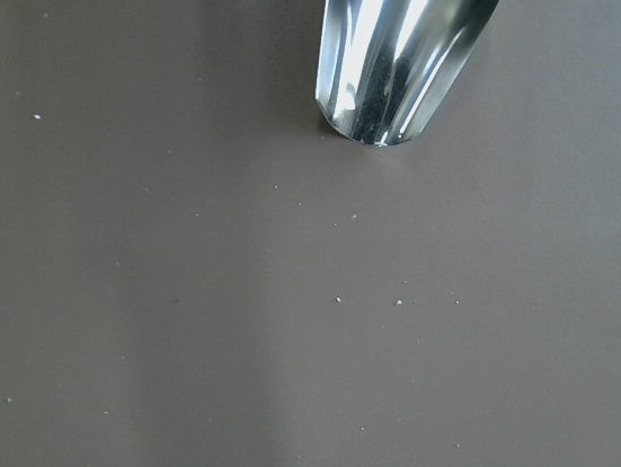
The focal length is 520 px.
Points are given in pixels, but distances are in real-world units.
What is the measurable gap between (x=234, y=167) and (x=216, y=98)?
4.5 centimetres

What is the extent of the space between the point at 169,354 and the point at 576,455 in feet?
0.914

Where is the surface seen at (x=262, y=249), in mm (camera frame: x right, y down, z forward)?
(-31, 11, 340)

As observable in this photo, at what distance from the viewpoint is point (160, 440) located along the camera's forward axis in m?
0.349

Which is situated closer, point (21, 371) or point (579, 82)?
point (579, 82)

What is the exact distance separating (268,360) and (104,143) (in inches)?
6.93

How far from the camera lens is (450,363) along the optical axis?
0.339 metres

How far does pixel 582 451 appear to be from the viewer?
1.111ft

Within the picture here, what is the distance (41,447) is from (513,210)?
1.148 feet

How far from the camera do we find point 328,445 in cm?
34.5

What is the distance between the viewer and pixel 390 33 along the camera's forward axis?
0.306 metres

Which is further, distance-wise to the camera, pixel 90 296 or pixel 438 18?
pixel 90 296

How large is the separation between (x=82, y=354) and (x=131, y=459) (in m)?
0.078

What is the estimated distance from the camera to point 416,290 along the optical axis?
33.8 cm

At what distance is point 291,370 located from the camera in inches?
13.51

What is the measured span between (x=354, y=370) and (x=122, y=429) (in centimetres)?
16.0

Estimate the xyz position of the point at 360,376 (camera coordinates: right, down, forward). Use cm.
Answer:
(3.3, 9.4, 34.2)

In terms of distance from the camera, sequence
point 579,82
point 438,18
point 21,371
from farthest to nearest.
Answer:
point 21,371 → point 579,82 → point 438,18

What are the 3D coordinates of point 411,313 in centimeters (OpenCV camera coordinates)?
(6.6, 5.2, 33.8)

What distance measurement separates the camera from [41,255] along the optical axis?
34.6 centimetres

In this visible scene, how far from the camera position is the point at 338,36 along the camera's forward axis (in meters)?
0.305

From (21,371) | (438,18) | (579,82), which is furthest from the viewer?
(21,371)

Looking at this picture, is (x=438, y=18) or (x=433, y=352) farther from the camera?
(x=433, y=352)
